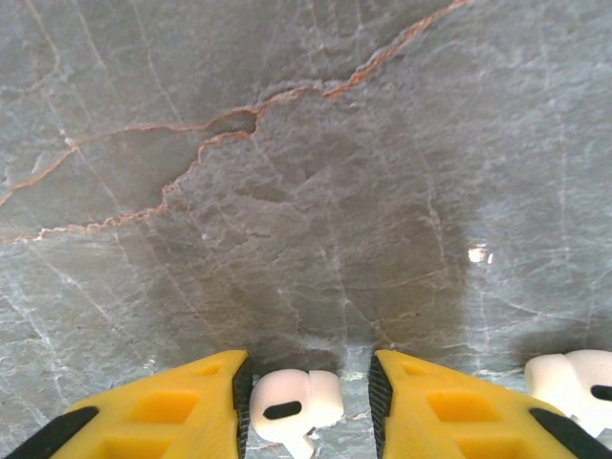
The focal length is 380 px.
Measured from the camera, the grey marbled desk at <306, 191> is 0.073 metres away.
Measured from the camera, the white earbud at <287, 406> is 0.082 metres away.
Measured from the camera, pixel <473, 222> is 0.073 metres away.
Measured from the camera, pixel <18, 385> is 0.104 metres away.
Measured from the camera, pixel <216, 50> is 0.063 metres away.
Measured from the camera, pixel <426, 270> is 0.079 metres away.
